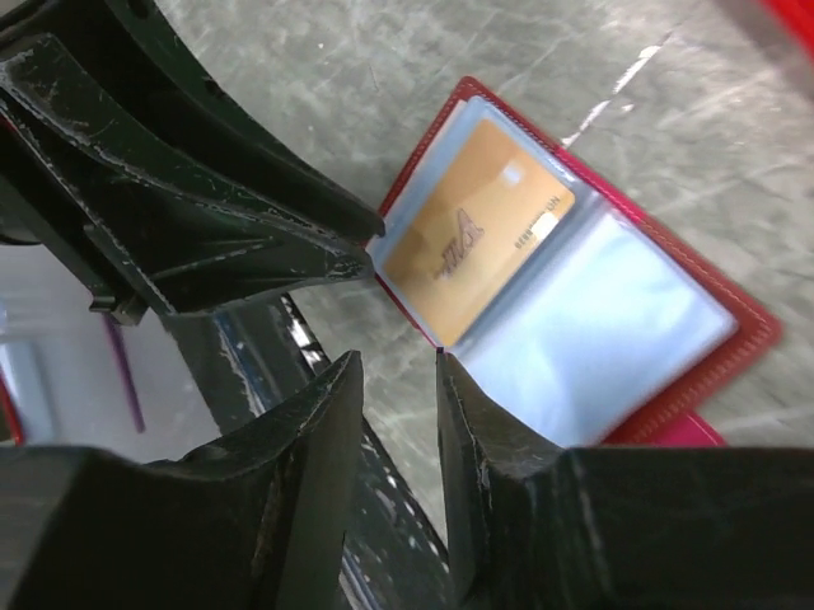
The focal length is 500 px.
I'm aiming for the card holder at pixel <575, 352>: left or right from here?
right
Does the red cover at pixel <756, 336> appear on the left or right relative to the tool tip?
right
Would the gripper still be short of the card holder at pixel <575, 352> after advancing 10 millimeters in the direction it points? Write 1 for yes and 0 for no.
1
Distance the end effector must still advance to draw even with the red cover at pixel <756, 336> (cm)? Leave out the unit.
1.6
